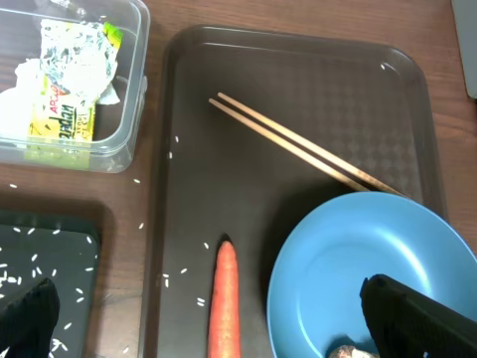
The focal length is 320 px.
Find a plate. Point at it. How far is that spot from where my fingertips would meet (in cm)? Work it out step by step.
Where the fingertips would meet: pixel (207, 293), depth ~ 9.5 cm
Plate: pixel (371, 234), depth ~ 31.4 cm
Ahead = object depth - fingertip depth = 31.4 - 9.5 = 21.9 cm
Right of the fingertips ~ 15.8 cm
Down from the fingertips ~ 2.0 cm
Total distance = sqrt(ahead**2 + right**2 + down**2) = sqrt(21.9**2 + 15.8**2 + 2.0**2) = 27.1 cm
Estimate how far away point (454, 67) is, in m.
0.40
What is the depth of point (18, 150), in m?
0.25
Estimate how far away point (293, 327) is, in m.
0.29
